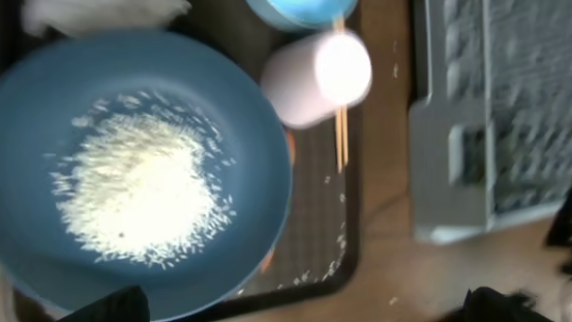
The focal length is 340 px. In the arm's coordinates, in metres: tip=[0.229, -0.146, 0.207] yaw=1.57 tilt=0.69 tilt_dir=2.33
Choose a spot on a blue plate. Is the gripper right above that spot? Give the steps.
Blue plate: at (25, 122)
Where the gripper would land: (172, 225)
Gap right in the image ≈ -0.094 m
Gap up in the image ≈ 0.072 m
Image right, in the arm's axes = (cos(yaw), sin(yaw)) = (cos(1.57), sin(1.57)) = (0.001, 1.000)
Image up, in the arm's axes = (-sin(yaw), cos(yaw)) = (-1.000, 0.001)
Move = gap right × image right + gap up × image up = -0.094 × (0.001, 1.000) + 0.072 × (-1.000, 0.001) = (-0.072, -0.094) m
Target = tip + move = (0.229, -0.146) + (-0.072, -0.094) = (0.157, -0.240) m
Distance to move = √((-0.072)² + (-0.094)²) = 0.118 m
Lined up (within 0.02 m)? 0.118 ≥ 0.02, so no
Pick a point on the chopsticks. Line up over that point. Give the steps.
Chopsticks: at (341, 144)
Where the gripper would land: (172, 225)
Gap right in the image ≈ 0.170 m
Gap up in the image ≈ 0.078 m
Image right, in the arm's axes = (cos(yaw), sin(yaw)) = (cos(1.57), sin(1.57)) = (0.001, 1.000)
Image up, in the arm's axes = (-sin(yaw), cos(yaw)) = (-1.000, 0.001)
Move = gap right × image right + gap up × image up = 0.170 × (0.001, 1.000) + 0.078 × (-1.000, 0.001) = (-0.078, 0.170) m
Target = tip + move = (0.229, -0.146) + (-0.078, 0.170) = (0.151, 0.024) m
Distance to move = √((-0.078)² + 0.170²) = 0.187 m
Lined up already (within 0.02 m)? 0.187 ≥ 0.02, so no
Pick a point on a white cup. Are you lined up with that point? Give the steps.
White cup: at (320, 75)
Where the gripper would land: (172, 225)
Gap right in the image ≈ 0.091 m
Gap up in the image ≈ 0.117 m
Image right, in the arm's axes = (cos(yaw), sin(yaw)) = (cos(1.57), sin(1.57)) = (0.001, 1.000)
Image up, in the arm's axes = (-sin(yaw), cos(yaw)) = (-1.000, 0.001)
Move = gap right × image right + gap up × image up = 0.091 × (0.001, 1.000) + 0.117 × (-1.000, 0.001) = (-0.117, 0.091) m
Target = tip + move = (0.229, -0.146) + (-0.117, 0.091) = (0.112, -0.055) m
Distance to move = √((-0.117)² + 0.091²) = 0.148 m
Lined up (within 0.02 m)? 0.148 ≥ 0.02, so no
